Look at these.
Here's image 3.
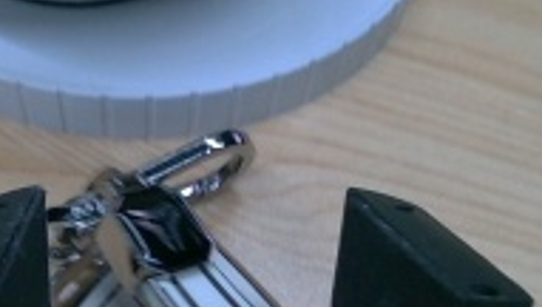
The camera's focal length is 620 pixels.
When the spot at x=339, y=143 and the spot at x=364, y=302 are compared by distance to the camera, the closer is the spot at x=364, y=302.
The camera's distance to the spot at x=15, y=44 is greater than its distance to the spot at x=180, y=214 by 1.7 inches.
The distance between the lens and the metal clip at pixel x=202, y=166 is 5.5 inches.
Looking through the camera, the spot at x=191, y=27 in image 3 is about 6.1 inches away.
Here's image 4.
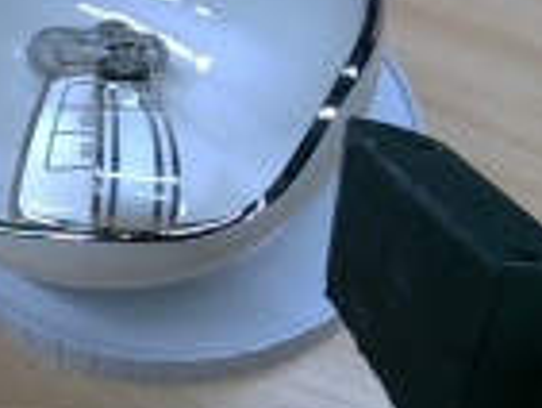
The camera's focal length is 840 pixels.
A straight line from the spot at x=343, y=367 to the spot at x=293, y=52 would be 3.6 inches long.
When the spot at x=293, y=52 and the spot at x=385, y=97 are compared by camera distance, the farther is the spot at x=385, y=97.
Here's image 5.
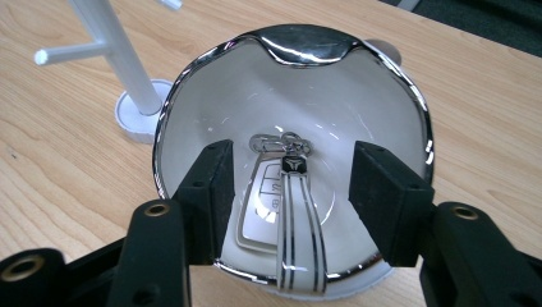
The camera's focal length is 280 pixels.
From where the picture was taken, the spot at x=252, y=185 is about 6.7 inches away.
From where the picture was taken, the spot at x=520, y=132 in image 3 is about 6.7 inches away.
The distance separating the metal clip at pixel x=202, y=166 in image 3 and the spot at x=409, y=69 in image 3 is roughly 2.6 inches.
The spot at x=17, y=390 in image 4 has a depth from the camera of 9.1 inches.
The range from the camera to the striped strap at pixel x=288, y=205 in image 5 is 5.2 inches.
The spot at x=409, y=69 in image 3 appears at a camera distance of 7.0 inches.
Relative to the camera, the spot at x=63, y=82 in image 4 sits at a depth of 9.6 inches.
